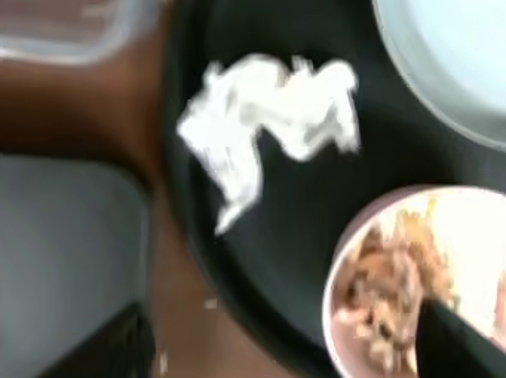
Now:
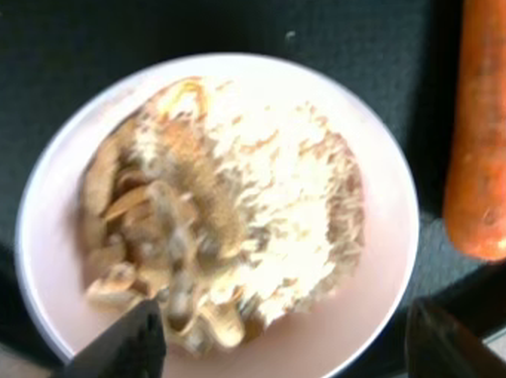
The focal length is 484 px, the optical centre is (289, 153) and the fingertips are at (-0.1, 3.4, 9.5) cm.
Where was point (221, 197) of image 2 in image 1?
[437, 271]
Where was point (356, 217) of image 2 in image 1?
out of view
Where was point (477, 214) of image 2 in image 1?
out of view
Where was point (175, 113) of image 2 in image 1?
[411, 212]
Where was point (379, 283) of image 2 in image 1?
out of view
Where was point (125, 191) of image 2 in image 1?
[370, 253]
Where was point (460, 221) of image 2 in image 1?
out of view
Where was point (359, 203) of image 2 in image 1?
out of view
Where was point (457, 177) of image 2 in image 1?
out of view
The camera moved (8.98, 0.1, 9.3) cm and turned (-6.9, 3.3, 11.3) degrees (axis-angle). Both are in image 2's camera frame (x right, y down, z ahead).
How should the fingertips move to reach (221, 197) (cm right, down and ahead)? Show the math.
Match in image 1: (437, 271)
Lens distortion: small
Without the rotation = (437, 271) rotated by (6.9, -3.3, -11.3) degrees = (419, 182)
Parallax in x = 419 - 221 = 198 px
Pixels from centre = 419 - 289 = 130 px
Depth = (focal length × move right - pixels from centre × move ahead) / parallax = (484 × 8.98 - 130 × 9.3) / 198 = (4346.32 - 1209) / 198 = 3137.32 / 198 = 15.8 cm
Right of the camera = (x - centre x) × depth / focal length = (221 - 289) × 15.8 / 484 = -2.2 cm
Down from the camera = (y - centre y) × depth / focal length = (197 - 153) × 15.8 / 484 = 1.4 cm
Offset = (right, down, depth) - fingertips = (-2.2, 1.4, 15.8) - (-0.1, 3.4, 9.5) = (-2.1, -2.0, 6.3) cm
Would closing now pinch that exact spot? no
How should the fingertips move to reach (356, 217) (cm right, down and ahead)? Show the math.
Match in image 1: out of view, so can't triangulate
Depth by eye ≈ 17.6 cm
Right of the camera = (x - centre x) × depth / focal length = (356 - 289) × 17.6 / 484 = 2.4 cm
Down from the camera = (y - centre y) × depth / focal length = (217 - 153) × 17.6 / 484 = 2.3 cm
Offset = (right, down, depth) - fingertips = (2.4, 2.3, 17.6) - (-0.1, 3.4, 9.5) = (2.5, -1.1, 8.1) cm
Would closing now pinch that exact spot? no
